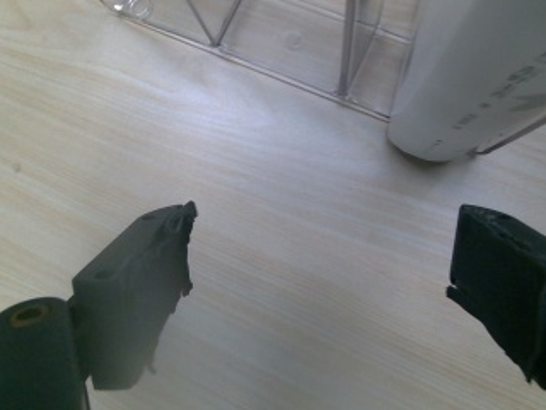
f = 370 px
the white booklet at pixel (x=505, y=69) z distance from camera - 93 millimeters
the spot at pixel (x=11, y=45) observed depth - 249 millimeters
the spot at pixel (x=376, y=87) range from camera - 204 millimeters
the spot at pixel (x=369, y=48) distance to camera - 207 millimeters
